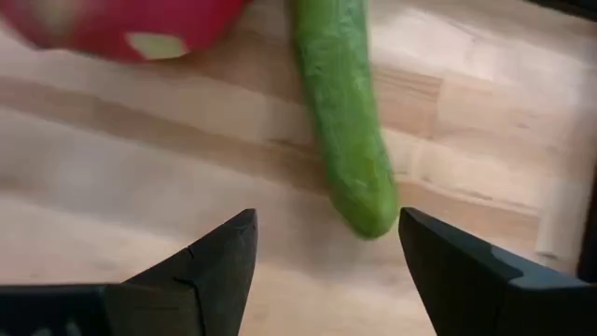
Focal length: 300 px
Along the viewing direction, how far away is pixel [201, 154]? 161 millimeters.
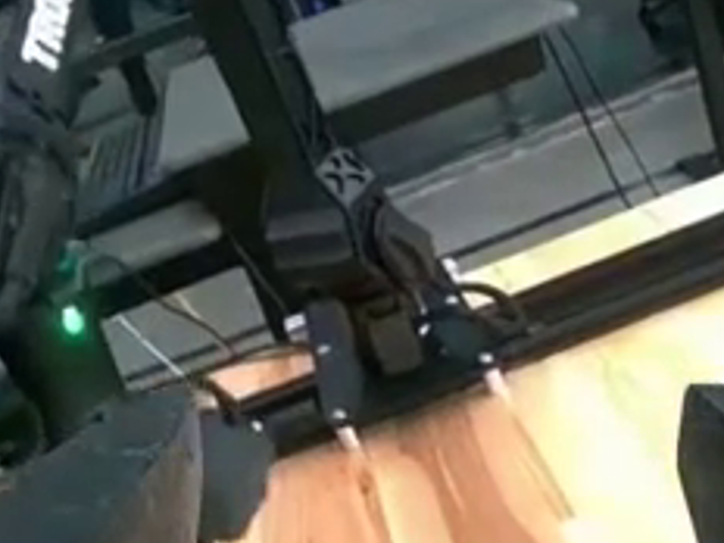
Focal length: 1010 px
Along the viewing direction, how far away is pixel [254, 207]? 1039 millimeters.
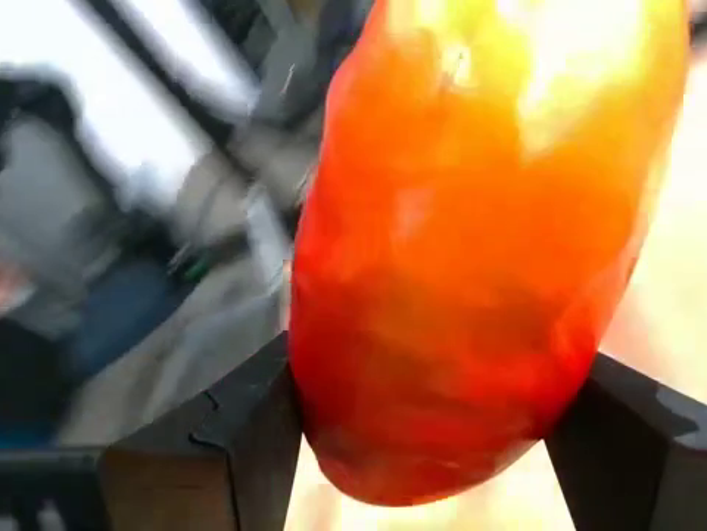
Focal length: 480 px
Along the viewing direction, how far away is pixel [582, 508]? 77 millimeters.
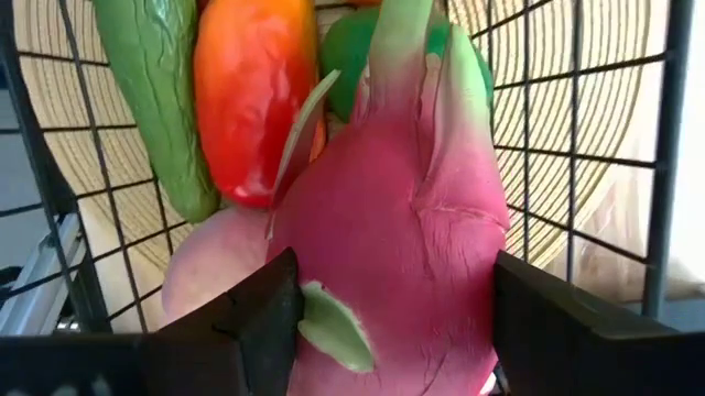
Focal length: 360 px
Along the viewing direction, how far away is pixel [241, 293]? 73 millimeters.
